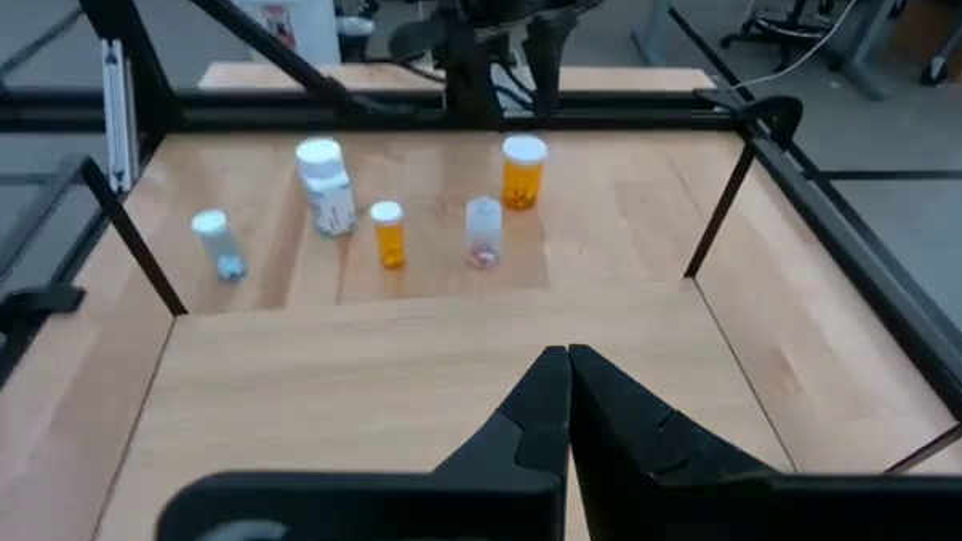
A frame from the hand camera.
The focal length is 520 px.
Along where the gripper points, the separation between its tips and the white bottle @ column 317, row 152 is 14.7 inches.
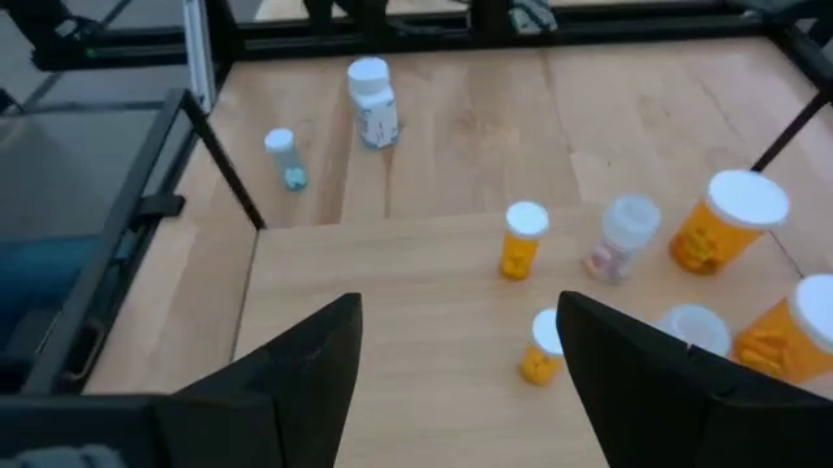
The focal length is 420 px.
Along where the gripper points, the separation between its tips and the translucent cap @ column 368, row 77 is 13.3 inches.
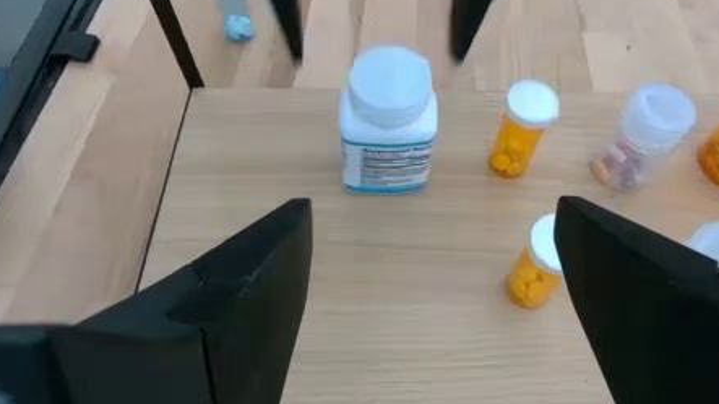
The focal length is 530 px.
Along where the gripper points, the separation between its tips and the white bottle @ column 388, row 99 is 5.2 inches.
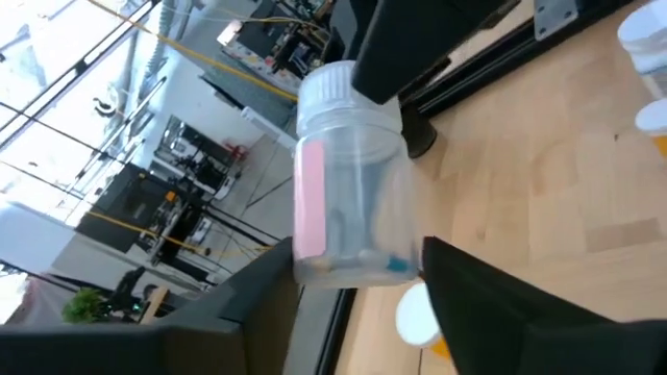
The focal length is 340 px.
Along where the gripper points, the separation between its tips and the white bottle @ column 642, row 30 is 6.9 inches.
